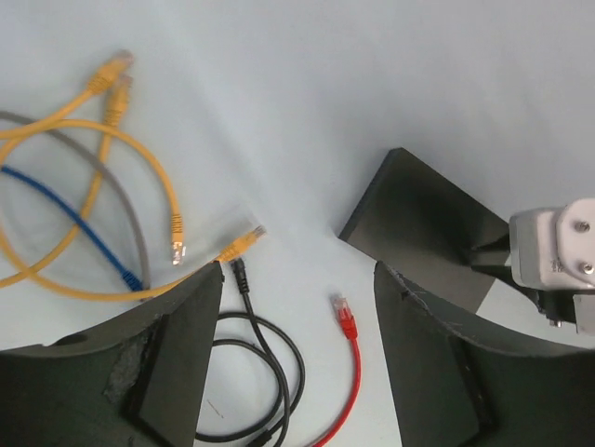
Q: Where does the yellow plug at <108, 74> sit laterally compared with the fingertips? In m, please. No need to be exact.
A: 0.15 m left.
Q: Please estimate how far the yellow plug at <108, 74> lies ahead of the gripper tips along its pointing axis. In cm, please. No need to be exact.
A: 19 cm.
